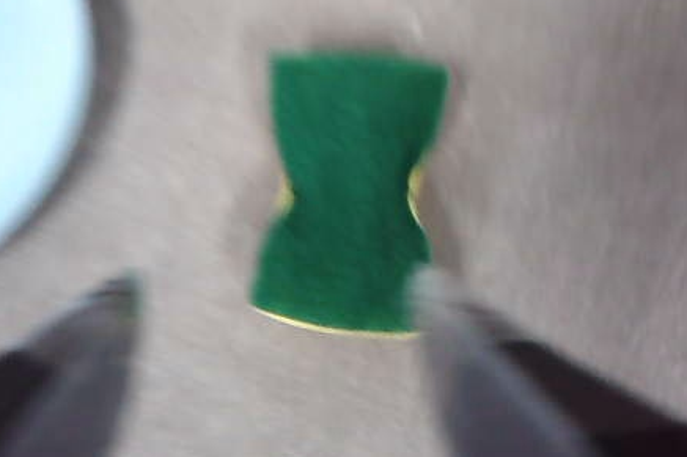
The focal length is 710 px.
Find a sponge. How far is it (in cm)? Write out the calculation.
Pixel: (357, 115)
Opposite edges: (337, 331), (362, 54)
Apparent size = sqrt((362 - 337)^2 + (331 - 54)^2) = 278 px
True size ≈ 9.9 cm
Depth = focal length * true size / apparent size = 710 * 9.9 / 278 = 25.3 cm
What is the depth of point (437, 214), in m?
0.281
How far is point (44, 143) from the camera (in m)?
0.288
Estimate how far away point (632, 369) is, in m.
0.264
